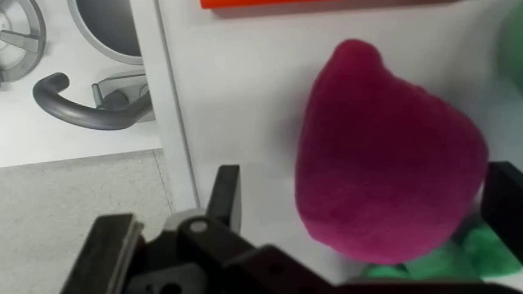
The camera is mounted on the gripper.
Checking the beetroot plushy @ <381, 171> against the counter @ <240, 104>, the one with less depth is the beetroot plushy.
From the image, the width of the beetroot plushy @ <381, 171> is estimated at 6 centimeters.
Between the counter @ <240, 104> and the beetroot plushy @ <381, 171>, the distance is 6 centimeters.
